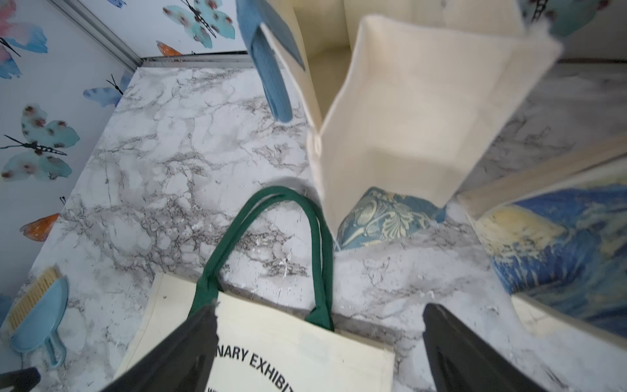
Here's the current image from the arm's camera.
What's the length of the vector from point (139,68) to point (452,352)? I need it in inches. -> Approximately 29.3 in.
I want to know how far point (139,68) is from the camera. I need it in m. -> It's about 0.536 m away.
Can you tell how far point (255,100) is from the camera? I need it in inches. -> I'd say 16.4 in.
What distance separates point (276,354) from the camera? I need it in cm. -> Roughly 27.7 cm from the viewpoint.
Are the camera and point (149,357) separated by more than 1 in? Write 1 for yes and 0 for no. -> 1
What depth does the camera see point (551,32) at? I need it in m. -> 0.298 m.
